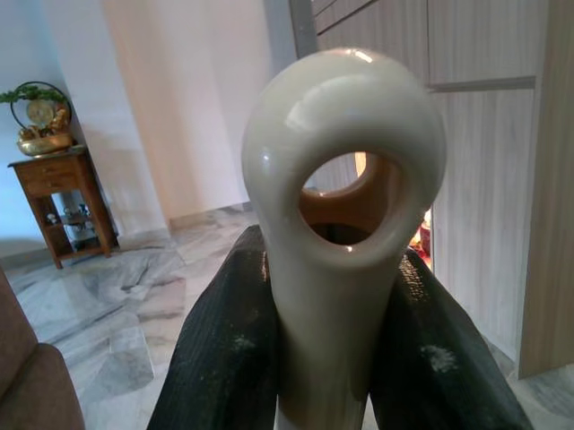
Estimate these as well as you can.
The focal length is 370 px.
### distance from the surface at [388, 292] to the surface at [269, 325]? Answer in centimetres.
approx 2 centimetres

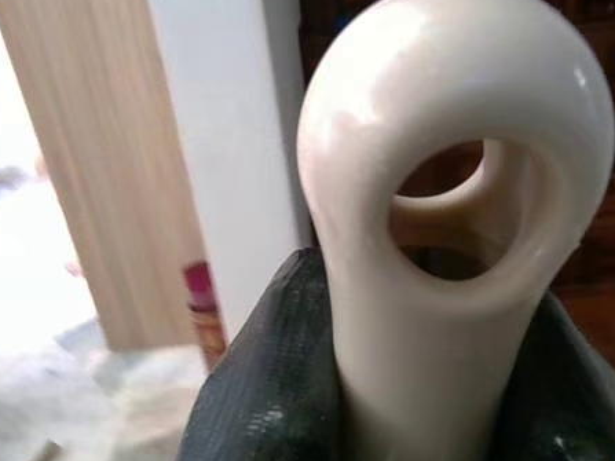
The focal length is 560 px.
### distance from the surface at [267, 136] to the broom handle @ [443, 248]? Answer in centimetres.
approx 72 centimetres

